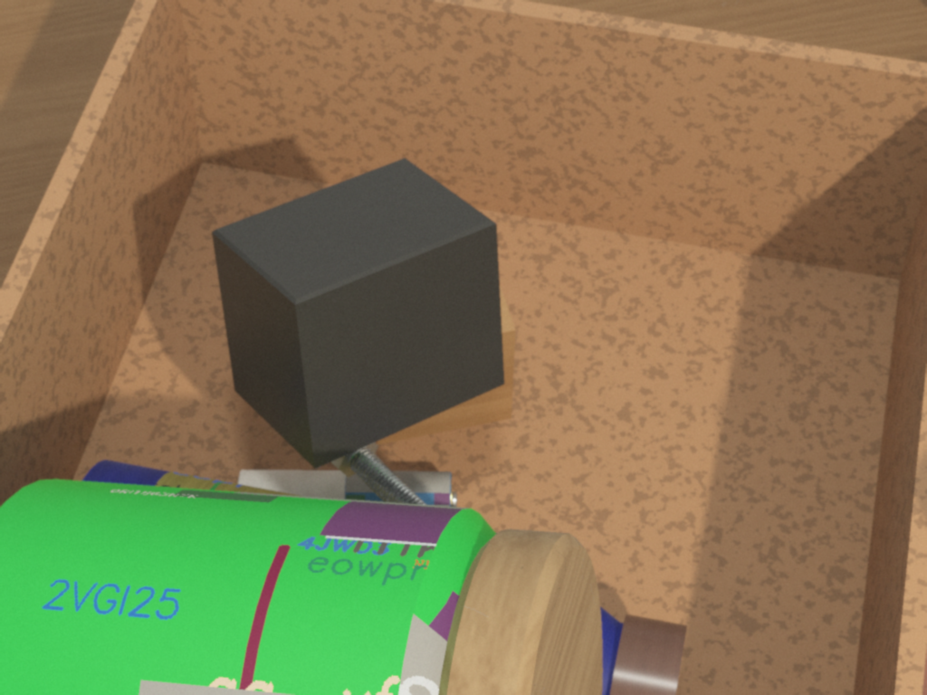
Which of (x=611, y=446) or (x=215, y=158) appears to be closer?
(x=611, y=446)

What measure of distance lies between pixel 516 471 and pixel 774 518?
0.206 feet

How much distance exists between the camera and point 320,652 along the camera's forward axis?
1.067 ft

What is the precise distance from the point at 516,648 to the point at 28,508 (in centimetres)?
9.4

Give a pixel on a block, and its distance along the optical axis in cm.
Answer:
[361, 309], 40.6 cm

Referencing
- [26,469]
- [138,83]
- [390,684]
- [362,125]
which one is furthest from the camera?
[362,125]

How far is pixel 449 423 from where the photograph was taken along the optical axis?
0.498 m

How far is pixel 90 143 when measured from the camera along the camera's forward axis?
1.510ft

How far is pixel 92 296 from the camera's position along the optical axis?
0.481m

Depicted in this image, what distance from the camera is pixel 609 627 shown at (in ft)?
1.382

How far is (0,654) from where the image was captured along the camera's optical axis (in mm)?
337

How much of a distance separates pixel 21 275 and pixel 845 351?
209mm

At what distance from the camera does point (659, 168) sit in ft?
1.701

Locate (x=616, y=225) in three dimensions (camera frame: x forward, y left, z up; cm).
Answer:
(53.9, -4.0, 3.2)

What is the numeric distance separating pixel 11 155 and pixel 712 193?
19.4 centimetres

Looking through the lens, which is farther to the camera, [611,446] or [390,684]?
[611,446]

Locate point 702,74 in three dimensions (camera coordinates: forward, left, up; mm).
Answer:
(490, -58, 66)

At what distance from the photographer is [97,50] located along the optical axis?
0.589m
